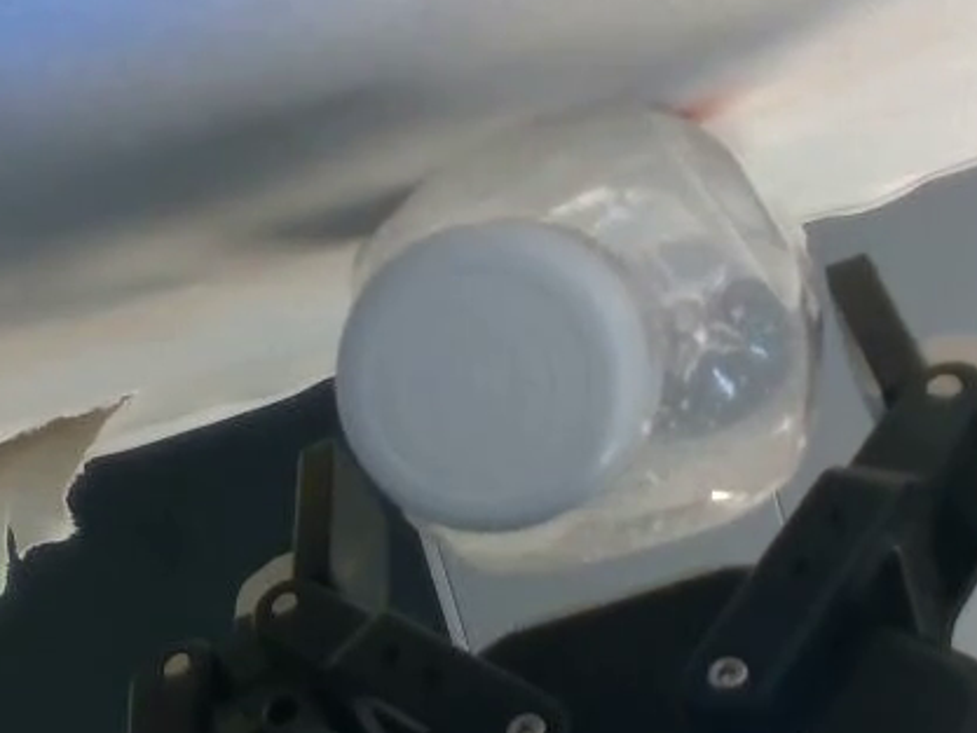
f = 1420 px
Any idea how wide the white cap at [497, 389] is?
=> 3.2 centimetres
